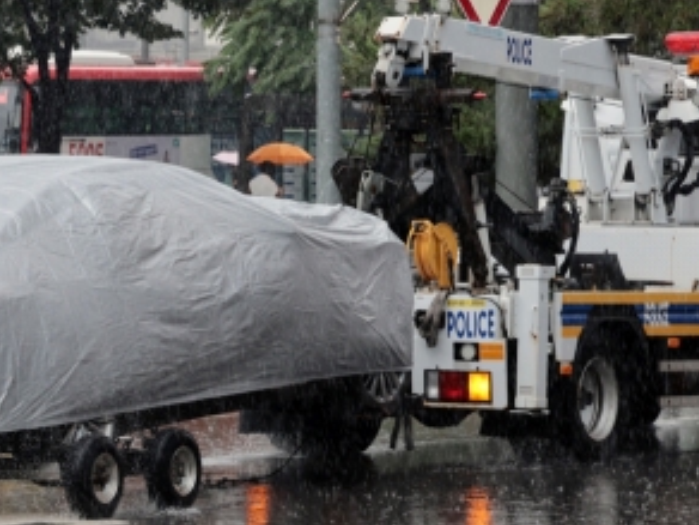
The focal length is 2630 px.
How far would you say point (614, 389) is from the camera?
54.9ft

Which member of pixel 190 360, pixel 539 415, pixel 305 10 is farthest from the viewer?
pixel 305 10

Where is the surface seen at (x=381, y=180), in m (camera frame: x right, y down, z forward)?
(0.20, -0.51, 16.60)

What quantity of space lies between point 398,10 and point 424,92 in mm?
39820

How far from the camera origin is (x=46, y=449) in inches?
518

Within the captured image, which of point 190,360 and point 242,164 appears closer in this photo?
point 190,360

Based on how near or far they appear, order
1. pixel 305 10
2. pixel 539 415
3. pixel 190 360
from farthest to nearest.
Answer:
pixel 305 10, pixel 539 415, pixel 190 360

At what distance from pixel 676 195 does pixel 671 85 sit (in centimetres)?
78

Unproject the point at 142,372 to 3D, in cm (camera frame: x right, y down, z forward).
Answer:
(-106, 56, 1341)

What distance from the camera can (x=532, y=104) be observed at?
20.3 meters

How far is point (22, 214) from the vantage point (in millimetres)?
13424

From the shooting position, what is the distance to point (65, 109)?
51656 millimetres

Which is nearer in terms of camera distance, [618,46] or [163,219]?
[163,219]

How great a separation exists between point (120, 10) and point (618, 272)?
31904 millimetres

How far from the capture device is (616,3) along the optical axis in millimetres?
30971

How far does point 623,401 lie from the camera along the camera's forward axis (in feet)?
55.3

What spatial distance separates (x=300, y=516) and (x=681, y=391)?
14.3 ft

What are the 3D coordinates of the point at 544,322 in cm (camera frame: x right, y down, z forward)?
(118, 36, 1596)

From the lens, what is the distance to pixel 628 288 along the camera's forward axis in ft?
57.7

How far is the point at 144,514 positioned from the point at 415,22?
405cm

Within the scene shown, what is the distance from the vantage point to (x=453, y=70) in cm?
1664

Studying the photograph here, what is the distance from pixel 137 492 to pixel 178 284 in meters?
1.41

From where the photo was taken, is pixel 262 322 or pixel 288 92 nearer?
pixel 262 322
